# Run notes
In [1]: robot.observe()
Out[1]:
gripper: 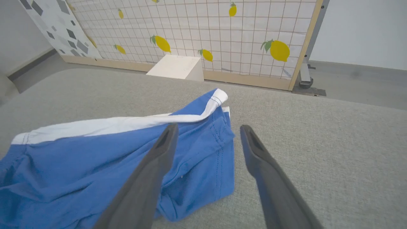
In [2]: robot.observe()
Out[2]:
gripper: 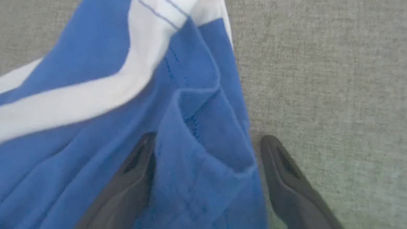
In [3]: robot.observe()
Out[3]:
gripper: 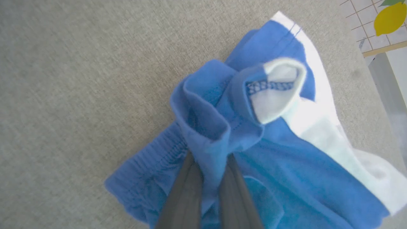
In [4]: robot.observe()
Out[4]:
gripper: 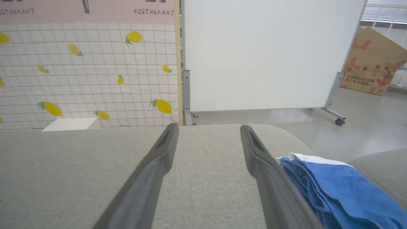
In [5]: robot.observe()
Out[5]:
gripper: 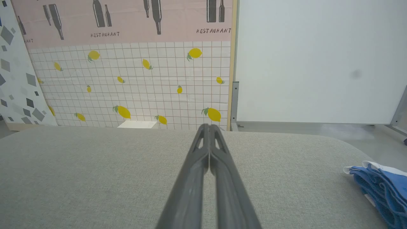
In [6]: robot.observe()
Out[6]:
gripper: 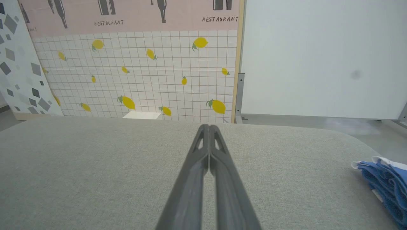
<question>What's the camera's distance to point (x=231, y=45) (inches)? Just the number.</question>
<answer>31.2</answer>
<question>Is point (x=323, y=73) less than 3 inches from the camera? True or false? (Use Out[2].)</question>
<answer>False</answer>
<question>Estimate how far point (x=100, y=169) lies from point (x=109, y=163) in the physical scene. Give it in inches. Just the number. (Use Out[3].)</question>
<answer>0.3</answer>
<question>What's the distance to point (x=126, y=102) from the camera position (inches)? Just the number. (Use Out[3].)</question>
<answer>4.1</answer>
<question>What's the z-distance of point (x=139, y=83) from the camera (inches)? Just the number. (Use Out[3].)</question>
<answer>4.1</answer>
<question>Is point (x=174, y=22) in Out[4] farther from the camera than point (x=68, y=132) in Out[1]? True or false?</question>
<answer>True</answer>
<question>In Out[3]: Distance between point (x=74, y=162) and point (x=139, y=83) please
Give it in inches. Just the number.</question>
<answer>2.5</answer>
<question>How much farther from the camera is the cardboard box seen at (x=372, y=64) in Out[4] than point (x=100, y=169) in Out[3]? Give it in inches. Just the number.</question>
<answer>57.6</answer>
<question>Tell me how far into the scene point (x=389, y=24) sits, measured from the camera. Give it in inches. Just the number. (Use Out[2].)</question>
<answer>4.4</answer>
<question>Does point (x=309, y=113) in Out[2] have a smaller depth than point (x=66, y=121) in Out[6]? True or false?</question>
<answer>True</answer>
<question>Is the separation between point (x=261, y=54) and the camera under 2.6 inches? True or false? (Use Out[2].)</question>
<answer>False</answer>
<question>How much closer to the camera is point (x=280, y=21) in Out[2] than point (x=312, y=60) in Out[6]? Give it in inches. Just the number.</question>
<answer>30.6</answer>
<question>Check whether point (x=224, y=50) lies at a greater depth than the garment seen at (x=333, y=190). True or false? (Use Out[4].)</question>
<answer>True</answer>
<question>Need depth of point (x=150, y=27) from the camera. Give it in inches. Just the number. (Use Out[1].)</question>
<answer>31.5</answer>
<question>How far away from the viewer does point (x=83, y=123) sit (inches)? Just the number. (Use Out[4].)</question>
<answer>32.1</answer>
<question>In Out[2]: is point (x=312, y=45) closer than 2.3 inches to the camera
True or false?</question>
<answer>False</answer>
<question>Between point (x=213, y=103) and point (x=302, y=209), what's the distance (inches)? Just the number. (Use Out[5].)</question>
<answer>28.8</answer>
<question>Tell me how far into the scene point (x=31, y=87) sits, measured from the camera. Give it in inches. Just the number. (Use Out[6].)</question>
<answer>42.5</answer>
